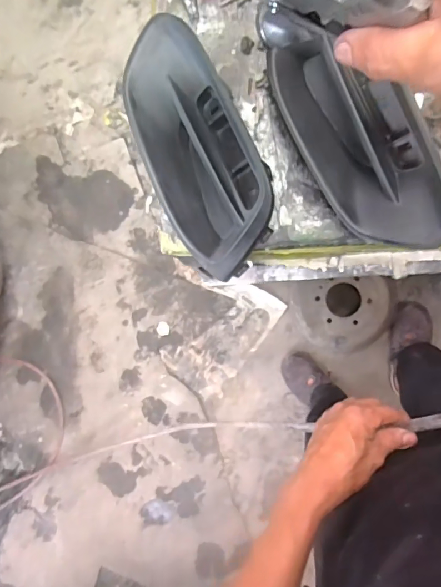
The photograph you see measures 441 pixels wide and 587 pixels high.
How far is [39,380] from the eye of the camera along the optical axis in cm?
146.7

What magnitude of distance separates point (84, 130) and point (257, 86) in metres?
1.03

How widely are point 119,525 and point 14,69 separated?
5.074ft

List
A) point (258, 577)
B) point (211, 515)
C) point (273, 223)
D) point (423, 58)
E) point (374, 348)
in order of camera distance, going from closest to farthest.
1. point (423, 58)
2. point (258, 577)
3. point (273, 223)
4. point (374, 348)
5. point (211, 515)

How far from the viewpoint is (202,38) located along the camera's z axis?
1.912 ft

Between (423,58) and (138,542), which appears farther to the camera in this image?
(138,542)

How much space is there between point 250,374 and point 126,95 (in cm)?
95.8

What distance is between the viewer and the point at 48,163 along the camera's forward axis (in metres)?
1.44

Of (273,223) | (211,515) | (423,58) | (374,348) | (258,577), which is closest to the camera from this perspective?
(423,58)

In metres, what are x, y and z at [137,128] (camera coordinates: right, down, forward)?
(-0.100, -0.199, 0.529)

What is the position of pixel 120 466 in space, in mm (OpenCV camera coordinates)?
(-320, 556, 1407)

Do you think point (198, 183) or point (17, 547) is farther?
point (17, 547)

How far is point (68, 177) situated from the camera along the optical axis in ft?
4.71

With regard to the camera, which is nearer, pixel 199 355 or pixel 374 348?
pixel 374 348

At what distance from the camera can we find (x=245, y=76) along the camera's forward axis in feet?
1.88

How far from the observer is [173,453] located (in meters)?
1.39

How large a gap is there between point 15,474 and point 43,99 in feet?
4.18

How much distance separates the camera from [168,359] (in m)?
1.40

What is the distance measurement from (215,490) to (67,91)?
1363mm

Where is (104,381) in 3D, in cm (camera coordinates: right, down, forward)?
(-37.9, 29.0, 143.3)

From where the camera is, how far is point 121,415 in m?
1.43

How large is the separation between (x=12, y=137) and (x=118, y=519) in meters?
1.31

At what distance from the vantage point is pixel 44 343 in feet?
4.77
